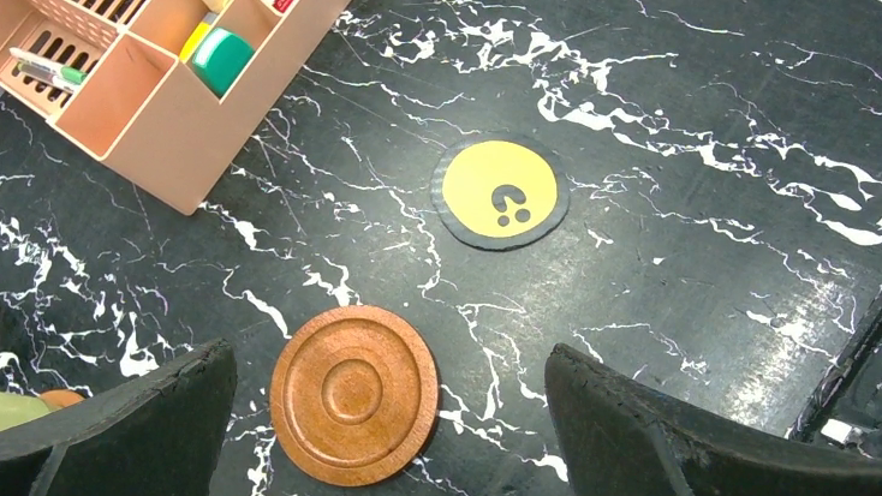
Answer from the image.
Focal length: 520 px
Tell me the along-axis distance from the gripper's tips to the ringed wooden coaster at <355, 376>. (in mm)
84mm
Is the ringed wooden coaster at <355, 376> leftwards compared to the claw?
yes
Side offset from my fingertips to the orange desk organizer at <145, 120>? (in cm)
left by 16.1cm
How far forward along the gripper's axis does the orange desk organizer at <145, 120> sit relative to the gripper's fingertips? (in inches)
8.5in
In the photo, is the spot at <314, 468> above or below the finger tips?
below
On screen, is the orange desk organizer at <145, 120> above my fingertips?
yes
